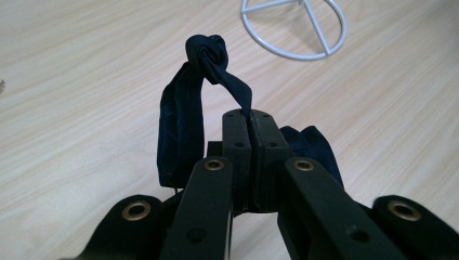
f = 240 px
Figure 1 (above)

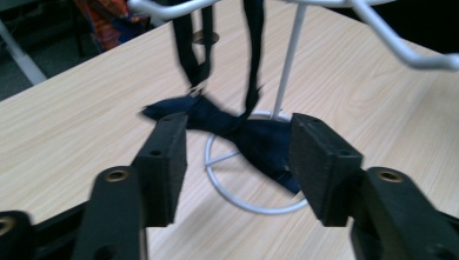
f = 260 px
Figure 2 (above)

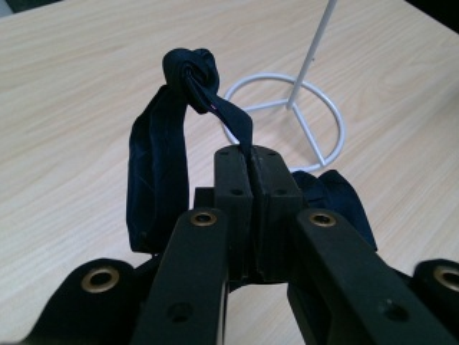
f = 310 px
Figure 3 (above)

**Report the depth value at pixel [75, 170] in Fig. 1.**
198 mm.

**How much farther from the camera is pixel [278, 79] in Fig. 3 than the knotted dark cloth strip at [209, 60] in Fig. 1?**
264 mm.

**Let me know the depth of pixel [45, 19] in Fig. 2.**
1572 mm.

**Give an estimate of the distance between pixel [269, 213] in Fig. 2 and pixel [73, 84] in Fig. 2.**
320 mm.

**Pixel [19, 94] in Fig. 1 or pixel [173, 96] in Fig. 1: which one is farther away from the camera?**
Pixel [19, 94] in Fig. 1.

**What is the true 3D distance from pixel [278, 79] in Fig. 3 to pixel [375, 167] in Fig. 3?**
150 mm.

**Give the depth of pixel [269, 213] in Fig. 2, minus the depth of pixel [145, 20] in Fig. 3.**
-149 mm.

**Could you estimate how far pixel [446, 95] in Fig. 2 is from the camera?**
379 mm.

